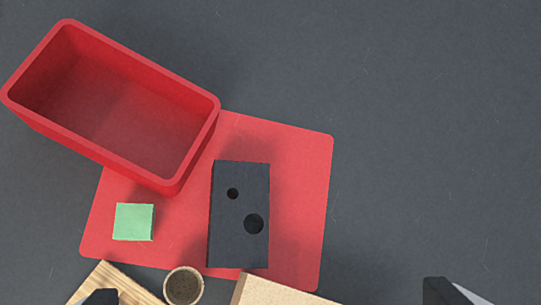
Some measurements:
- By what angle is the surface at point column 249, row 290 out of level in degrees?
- 0 degrees
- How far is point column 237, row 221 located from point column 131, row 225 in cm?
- 12 cm
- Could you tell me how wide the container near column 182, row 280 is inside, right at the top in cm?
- 4 cm
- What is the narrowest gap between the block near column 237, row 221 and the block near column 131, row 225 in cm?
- 7 cm
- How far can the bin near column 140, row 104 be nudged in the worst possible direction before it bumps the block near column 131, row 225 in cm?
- 2 cm
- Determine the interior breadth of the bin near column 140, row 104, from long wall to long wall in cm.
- 11 cm
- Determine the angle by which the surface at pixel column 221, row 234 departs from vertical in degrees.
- 90 degrees
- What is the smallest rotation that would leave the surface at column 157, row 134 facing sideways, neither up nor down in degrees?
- 90 degrees
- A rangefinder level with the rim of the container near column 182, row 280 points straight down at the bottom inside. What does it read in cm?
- 4 cm
